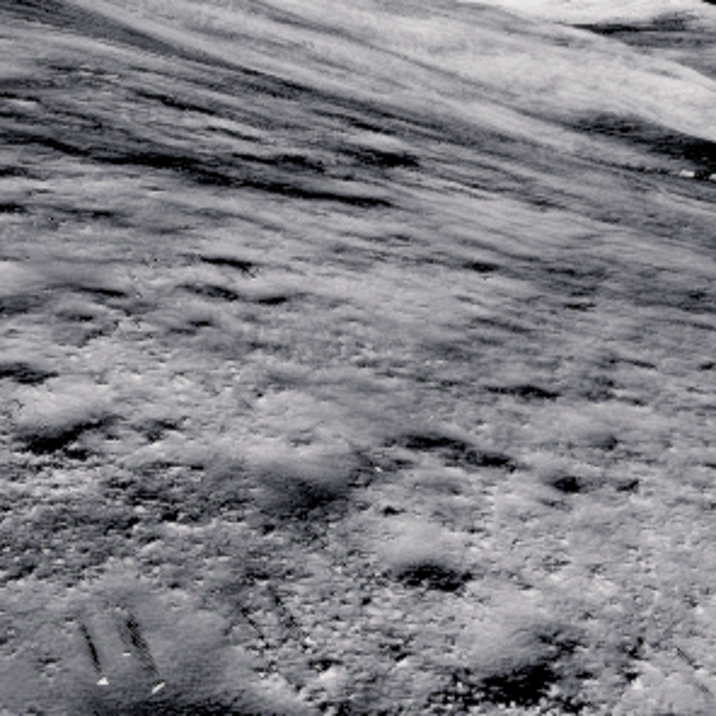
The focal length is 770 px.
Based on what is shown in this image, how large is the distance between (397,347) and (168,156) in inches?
280

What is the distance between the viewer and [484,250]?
48.9ft

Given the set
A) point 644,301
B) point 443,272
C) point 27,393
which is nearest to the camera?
point 27,393

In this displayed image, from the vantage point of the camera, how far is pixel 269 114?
2015cm

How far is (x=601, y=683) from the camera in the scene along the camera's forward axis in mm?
5561

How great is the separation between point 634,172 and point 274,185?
21.9m

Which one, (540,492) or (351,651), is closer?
(351,651)

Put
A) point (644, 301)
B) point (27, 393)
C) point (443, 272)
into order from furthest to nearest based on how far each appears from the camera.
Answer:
point (644, 301) > point (443, 272) > point (27, 393)

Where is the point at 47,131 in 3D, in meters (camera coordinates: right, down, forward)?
(-5.53, -3.95, 13.74)

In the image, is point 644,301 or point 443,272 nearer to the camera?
point 443,272

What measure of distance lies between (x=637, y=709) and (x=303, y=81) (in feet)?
207

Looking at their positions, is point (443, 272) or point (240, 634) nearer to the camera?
point (240, 634)

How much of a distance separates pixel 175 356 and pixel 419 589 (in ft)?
11.6

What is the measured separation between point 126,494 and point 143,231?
18.5 feet

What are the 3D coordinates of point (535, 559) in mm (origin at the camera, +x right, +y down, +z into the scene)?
(1422, 1697, 6601)

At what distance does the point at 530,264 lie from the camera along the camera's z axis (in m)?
15.0

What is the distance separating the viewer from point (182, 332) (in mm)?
8286

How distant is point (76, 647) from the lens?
4.38 meters

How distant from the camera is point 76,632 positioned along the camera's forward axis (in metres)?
4.49

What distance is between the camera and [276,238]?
38.7ft

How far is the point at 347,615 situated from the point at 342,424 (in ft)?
8.35

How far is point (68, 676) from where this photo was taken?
4168mm

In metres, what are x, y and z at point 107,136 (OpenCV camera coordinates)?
(-4.69, -4.03, 14.60)
